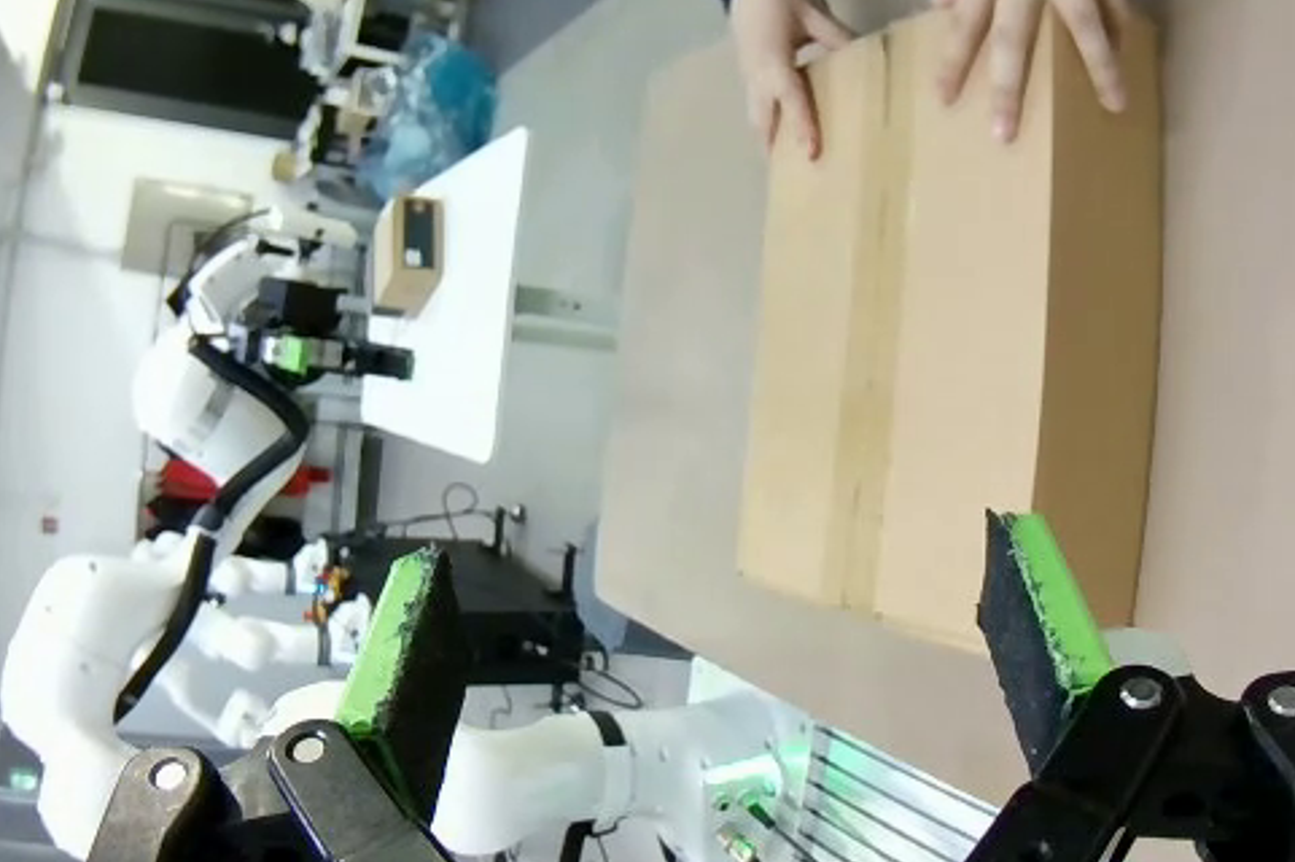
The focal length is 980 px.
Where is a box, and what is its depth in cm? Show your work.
Location: (962, 284)
Opposite edges: (933, 639), (980, 64)
Size in the image = √((980 - 933)² + (639 - 64)²) = 577 px
Real size ≈ 30.3 cm
Depth = focal length × real size / size in the image = 980 × 30.3 / 577 = 51.5 cm
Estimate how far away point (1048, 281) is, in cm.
44.9
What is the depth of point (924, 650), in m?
0.627
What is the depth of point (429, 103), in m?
4.195
